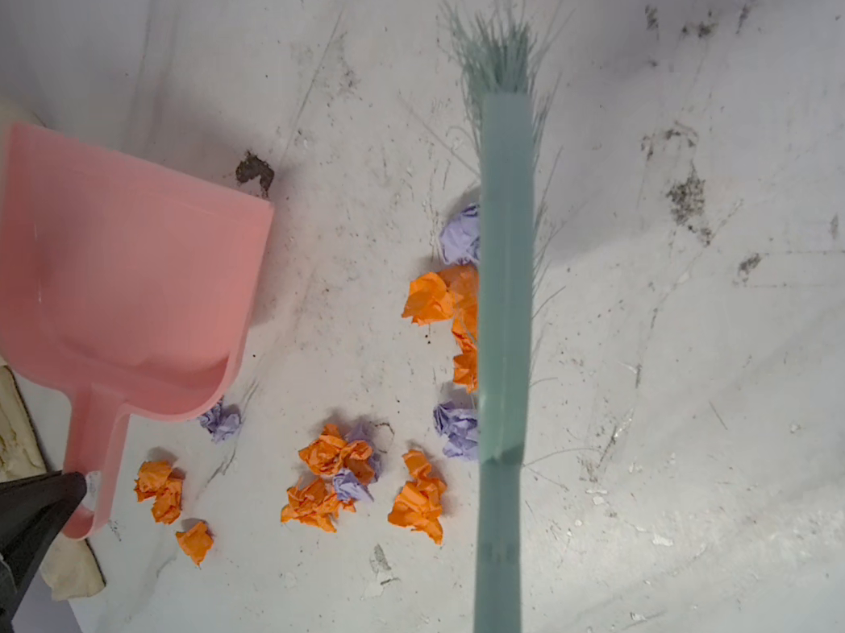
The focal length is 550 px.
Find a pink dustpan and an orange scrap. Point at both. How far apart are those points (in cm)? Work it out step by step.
Pink dustpan: pixel (126, 262), depth ≈ 31.7 cm
Orange scrap: pixel (416, 506), depth ≈ 32.4 cm
Gap in the image plane ≈ 21.6 cm
Depth gap = 32.4 − 31.7 = 0.7 cm
Distance = √(gap in the image plane² + depth gap²) = √(21.6² + 0.7²) = 21.6 cm
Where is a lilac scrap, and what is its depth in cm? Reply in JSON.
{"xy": [459, 237], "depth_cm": 28.2}
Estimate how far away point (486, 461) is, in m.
0.098
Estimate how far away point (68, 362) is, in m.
0.324
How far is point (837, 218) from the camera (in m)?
0.207
